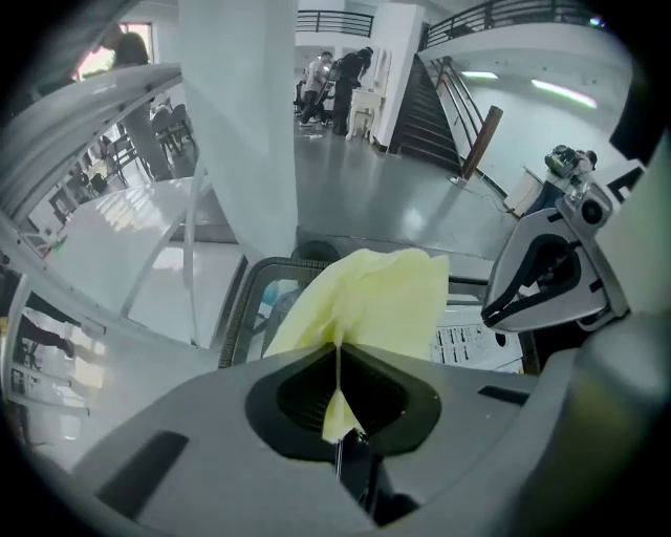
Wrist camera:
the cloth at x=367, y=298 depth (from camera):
125 millimeters.
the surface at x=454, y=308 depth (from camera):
150 millimeters.
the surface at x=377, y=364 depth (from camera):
72 millimeters.
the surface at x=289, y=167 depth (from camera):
522 millimeters.
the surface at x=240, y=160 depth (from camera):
340 millimeters.
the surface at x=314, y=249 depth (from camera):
799 millimeters.
